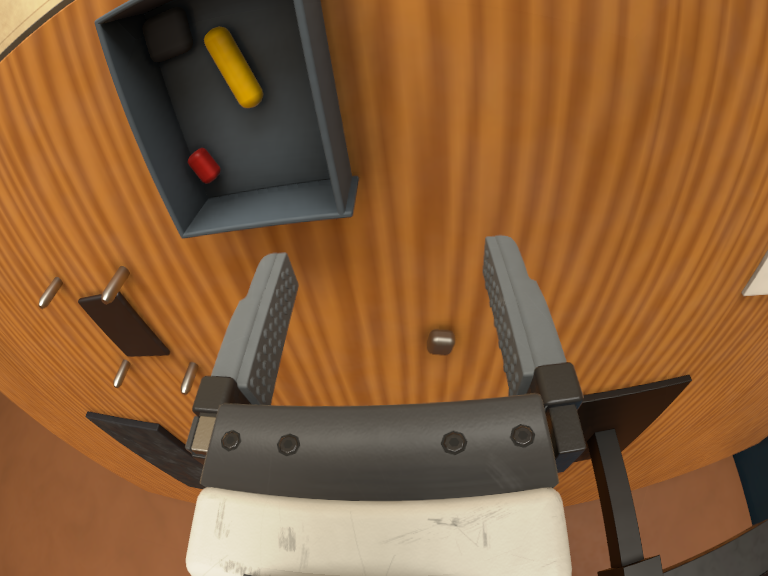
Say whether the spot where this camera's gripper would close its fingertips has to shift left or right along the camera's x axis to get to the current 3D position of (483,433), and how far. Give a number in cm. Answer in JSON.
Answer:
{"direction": "right", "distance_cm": 1.8}

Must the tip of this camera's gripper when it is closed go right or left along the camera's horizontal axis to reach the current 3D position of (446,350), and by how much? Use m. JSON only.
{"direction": "right", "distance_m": 0.069}

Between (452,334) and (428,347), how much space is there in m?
0.031

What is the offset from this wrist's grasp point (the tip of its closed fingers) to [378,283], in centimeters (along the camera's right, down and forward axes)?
(-0.6, 0.5, 23.3)

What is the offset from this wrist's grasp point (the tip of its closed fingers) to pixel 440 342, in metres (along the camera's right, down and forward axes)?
(0.061, 0.069, 0.266)

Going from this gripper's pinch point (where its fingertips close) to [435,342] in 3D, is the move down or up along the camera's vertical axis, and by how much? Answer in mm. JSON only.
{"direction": "down", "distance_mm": 69}

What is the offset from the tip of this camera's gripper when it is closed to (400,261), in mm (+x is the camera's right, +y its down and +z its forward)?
(15, -15, 212)

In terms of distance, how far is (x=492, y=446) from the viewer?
0.199ft

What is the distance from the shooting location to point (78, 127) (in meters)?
0.231

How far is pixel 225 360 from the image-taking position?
0.094 metres

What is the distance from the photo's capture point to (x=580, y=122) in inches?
9.30

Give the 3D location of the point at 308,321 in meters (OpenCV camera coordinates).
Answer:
(-0.085, 0.038, 0.407)

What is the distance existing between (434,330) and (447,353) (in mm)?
31

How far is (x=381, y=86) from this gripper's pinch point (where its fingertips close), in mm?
164

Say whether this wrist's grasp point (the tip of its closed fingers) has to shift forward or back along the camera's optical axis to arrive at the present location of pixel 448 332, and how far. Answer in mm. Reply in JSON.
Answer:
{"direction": "forward", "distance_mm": 273}

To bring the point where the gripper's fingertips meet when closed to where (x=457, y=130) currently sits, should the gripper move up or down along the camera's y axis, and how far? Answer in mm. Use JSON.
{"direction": "up", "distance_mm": 107}

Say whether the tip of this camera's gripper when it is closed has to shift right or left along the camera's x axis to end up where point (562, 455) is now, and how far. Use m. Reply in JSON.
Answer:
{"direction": "right", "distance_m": 0.038}

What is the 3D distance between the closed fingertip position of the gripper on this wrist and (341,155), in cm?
13.9

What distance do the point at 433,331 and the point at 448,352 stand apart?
0.101ft

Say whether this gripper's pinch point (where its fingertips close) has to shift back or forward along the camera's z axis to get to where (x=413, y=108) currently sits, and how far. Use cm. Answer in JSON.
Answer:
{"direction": "forward", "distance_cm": 11.0}
